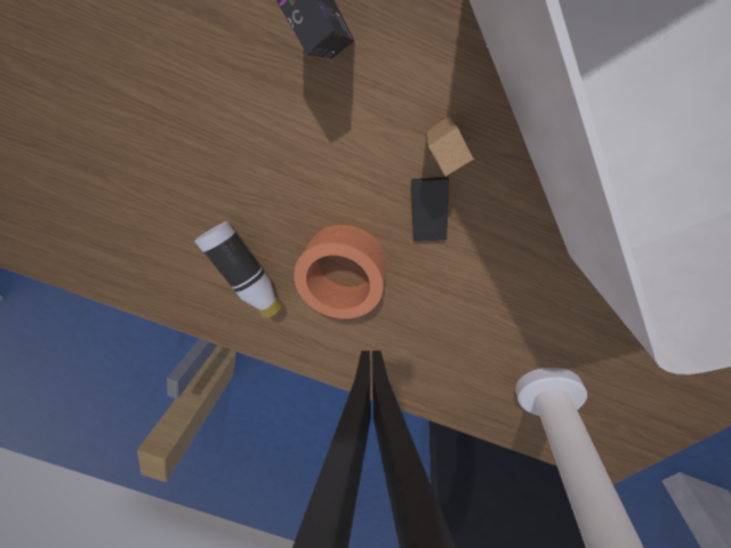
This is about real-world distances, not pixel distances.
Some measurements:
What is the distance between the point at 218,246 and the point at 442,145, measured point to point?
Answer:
27 cm
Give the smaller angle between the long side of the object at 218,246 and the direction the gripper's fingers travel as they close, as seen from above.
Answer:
65°
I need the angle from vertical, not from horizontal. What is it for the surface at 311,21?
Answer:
90°
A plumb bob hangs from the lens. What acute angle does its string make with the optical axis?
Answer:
34°
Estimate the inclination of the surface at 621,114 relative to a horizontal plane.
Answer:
0°
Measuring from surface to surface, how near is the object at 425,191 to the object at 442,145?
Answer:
2 cm
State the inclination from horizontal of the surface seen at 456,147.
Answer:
0°
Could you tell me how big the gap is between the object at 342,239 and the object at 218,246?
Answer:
5 cm
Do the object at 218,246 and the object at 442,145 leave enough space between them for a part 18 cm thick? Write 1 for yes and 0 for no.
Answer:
1
